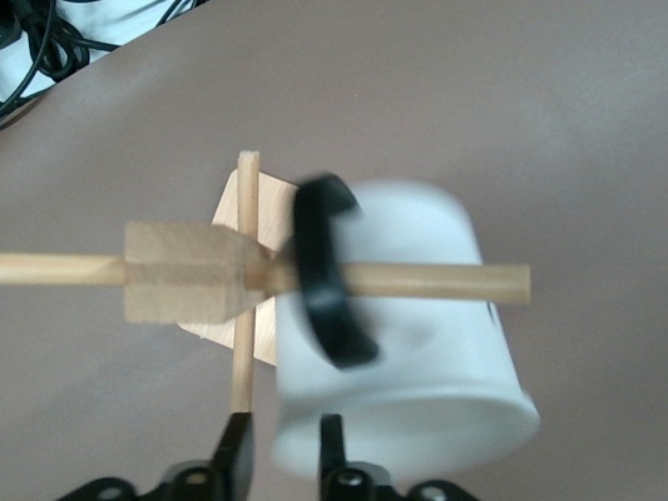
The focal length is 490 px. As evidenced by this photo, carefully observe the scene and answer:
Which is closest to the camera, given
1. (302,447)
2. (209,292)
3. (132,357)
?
(209,292)

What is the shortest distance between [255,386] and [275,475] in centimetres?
8.6

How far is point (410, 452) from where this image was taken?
0.21 metres

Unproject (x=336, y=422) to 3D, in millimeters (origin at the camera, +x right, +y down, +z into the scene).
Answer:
(1, 54, 151)

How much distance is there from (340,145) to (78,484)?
406 mm

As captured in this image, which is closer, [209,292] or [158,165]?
[209,292]

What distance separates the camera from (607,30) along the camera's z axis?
47.6 centimetres

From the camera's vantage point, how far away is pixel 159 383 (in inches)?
17.55

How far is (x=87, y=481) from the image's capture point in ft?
1.44

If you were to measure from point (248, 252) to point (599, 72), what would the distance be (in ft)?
1.53

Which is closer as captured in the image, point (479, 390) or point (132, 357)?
point (479, 390)

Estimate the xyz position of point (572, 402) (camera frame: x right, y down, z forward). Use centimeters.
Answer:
(22.2, 14.2, 45.3)

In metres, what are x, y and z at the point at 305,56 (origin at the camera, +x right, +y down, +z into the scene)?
(-0.028, -0.184, 0.469)

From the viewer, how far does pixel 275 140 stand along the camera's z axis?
463mm

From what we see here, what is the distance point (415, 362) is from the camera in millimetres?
156

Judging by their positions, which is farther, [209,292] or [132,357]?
[132,357]

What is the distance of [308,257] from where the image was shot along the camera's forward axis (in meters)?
0.13

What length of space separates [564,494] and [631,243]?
0.24m

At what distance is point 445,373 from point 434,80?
0.38 m

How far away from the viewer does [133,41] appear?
0.47 metres

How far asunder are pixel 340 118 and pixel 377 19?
10.2 centimetres

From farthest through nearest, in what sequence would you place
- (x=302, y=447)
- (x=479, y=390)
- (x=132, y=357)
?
(x=132, y=357), (x=302, y=447), (x=479, y=390)

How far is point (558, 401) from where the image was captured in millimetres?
453
